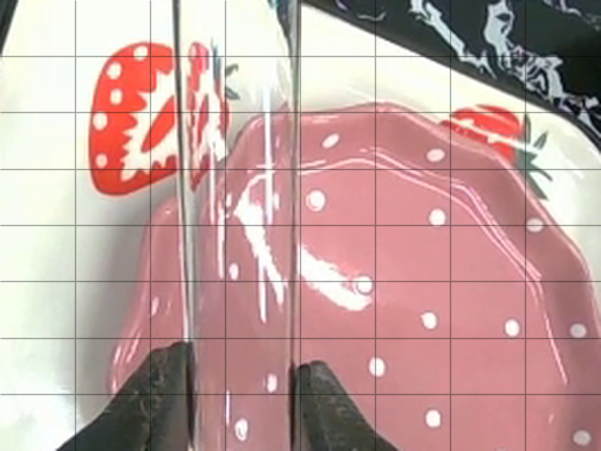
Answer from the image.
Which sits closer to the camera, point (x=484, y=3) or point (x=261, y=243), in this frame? Point (x=261, y=243).
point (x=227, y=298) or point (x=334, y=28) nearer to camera Point (x=227, y=298).
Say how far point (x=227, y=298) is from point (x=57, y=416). 15.9 centimetres.
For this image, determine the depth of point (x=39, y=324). 27.4 centimetres.
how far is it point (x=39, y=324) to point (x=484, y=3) 23.8 centimetres.
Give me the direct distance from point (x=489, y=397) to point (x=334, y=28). 15.0 centimetres.
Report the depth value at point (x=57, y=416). 27.1 centimetres.
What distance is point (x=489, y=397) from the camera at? 33.2 centimetres.
